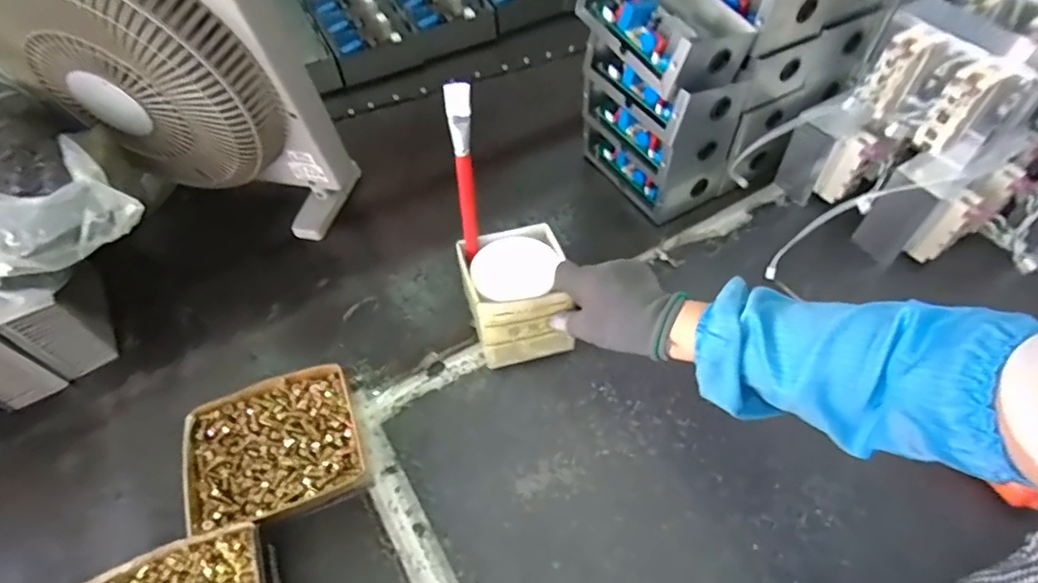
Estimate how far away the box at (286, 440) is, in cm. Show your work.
Edge pixels: (183, 472), (359, 426)
Actual size ≈ 18.7 cm
Size in the image = sqrt((359 - 183)^2 + (472 - 426)^2) = 182 px
Focal length ≈ 560 px
Depth = focal length * actual size / size in the image = 560 * 18.7 / 182 = 57.5 cm
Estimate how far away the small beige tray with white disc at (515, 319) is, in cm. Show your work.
Edge pixels: (505, 230), (535, 359)
Actual size ≈ 15.2 cm
Size in the image = sqrt((535 - 505)^2 + (359 - 230)^2) = 132 px
Depth = focal length * actual size / size in the image = 560 * 15.2 / 132 = 64.5 cm
